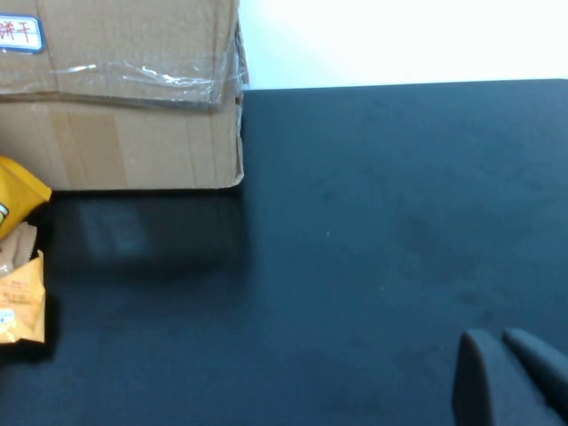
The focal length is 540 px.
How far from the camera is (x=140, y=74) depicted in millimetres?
397

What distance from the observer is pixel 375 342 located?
37.0 centimetres

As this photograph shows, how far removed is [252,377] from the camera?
0.347 m

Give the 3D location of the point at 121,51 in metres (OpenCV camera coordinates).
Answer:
(-0.115, -0.123, 0.387)

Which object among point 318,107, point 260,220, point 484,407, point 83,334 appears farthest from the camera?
point 318,107

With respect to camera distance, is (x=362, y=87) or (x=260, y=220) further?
(x=362, y=87)

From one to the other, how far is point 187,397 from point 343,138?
31.3 cm

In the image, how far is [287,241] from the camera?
43.8 centimetres

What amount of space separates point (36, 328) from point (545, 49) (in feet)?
2.025

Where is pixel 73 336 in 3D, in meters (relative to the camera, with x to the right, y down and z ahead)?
(-0.141, 0.076, 0.366)

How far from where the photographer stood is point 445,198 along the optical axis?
484mm

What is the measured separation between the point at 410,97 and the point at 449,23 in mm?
94

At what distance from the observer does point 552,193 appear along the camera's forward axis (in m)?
0.494

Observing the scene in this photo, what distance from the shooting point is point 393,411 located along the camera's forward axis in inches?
13.08

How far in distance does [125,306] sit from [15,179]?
5.49 inches

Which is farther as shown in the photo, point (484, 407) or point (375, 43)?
point (375, 43)

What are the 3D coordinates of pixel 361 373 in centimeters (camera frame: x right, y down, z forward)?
(5.2, 9.7, 35.2)

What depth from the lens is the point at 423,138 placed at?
1.820ft

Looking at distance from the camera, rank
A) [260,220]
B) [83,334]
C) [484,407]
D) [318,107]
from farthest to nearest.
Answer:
[318,107], [260,220], [83,334], [484,407]

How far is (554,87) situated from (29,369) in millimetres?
617

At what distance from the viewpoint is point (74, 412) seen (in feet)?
1.071

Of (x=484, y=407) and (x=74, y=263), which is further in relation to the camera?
(x=74, y=263)

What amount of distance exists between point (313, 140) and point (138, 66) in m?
0.207
